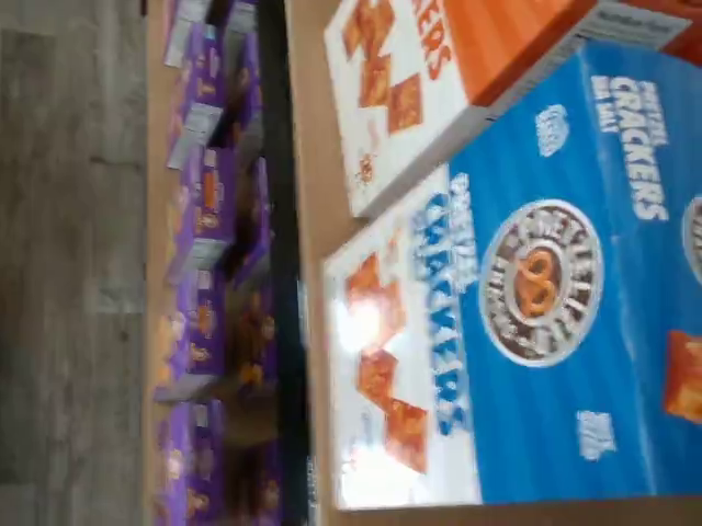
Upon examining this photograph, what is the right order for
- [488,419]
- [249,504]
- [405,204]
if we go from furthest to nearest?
[249,504] > [405,204] > [488,419]

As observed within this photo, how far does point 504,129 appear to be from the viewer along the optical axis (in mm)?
250

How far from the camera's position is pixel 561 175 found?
0.22m

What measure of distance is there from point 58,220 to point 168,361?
0.35 meters

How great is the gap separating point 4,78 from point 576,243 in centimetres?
116.0

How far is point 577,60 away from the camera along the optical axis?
0.21 metres

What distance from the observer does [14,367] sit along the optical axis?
0.96m

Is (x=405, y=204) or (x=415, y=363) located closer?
(x=415, y=363)

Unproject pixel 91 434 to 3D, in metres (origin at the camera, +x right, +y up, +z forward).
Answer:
(-0.394, -0.234, 0.976)

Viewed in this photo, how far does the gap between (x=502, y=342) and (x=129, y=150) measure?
1.05m

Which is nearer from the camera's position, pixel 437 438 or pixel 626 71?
pixel 626 71

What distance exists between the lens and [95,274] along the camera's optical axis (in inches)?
41.64

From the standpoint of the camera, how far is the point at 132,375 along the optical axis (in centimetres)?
102.8

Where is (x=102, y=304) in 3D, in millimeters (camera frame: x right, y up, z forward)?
(-406, -46, 1047)

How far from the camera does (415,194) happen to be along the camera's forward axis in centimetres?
30.6

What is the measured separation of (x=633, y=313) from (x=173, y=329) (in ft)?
2.45

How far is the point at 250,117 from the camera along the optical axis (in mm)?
986

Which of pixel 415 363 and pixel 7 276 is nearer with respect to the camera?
pixel 415 363

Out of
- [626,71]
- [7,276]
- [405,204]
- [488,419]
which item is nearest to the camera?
[626,71]

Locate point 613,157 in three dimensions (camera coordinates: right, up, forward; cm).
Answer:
(7.7, 3.6, 20.2)

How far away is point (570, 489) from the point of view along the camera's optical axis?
7.83 inches

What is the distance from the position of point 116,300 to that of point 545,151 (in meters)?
0.95

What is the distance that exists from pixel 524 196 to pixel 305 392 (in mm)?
202
